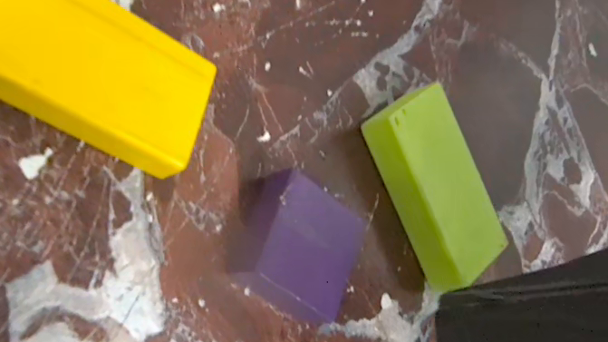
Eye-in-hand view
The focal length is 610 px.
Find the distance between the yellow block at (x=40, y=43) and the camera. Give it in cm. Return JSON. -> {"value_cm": 13.5}
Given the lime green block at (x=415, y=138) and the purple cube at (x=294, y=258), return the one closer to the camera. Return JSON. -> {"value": "purple cube"}
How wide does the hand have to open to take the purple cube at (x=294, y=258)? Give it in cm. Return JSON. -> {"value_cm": 3.2}
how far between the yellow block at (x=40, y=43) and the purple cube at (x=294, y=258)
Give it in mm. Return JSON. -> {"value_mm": 81}
